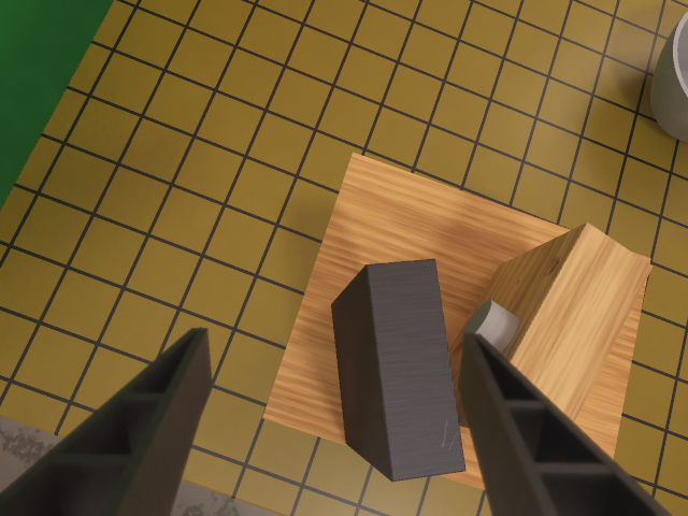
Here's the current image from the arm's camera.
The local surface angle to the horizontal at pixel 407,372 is 0 degrees.
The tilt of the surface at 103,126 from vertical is 90 degrees.
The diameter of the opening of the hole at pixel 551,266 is 1.7 cm.
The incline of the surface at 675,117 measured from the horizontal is 68 degrees.
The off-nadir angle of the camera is 14 degrees.
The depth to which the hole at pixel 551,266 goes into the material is 0.4 cm.
